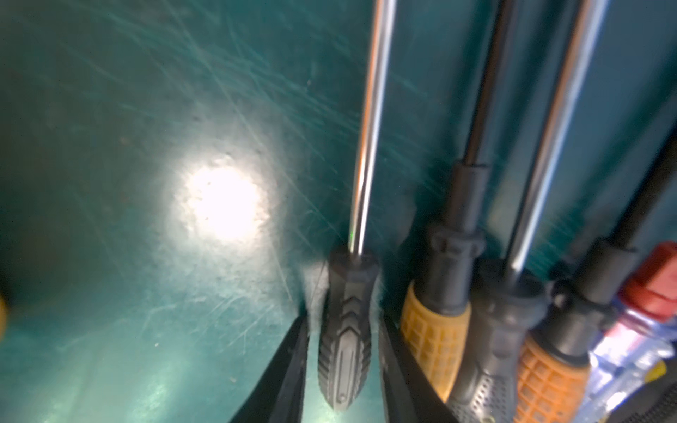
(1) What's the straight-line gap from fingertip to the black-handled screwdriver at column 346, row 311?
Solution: Distance is 2.9 centimeters.
